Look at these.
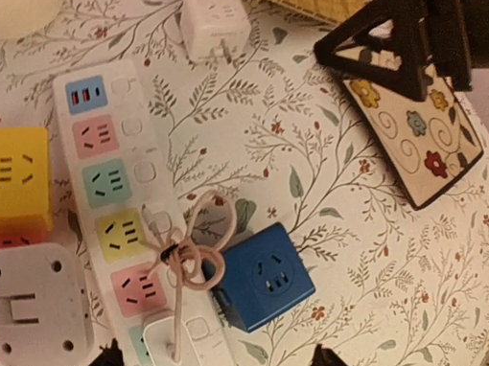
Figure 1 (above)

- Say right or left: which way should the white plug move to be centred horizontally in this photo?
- Right.
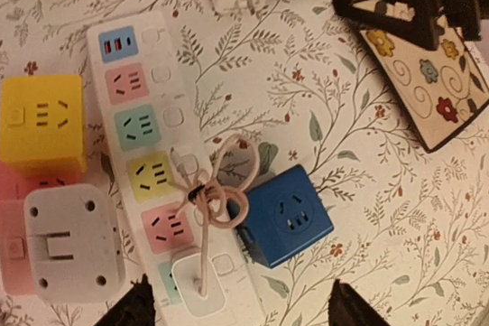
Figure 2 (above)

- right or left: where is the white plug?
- Left.
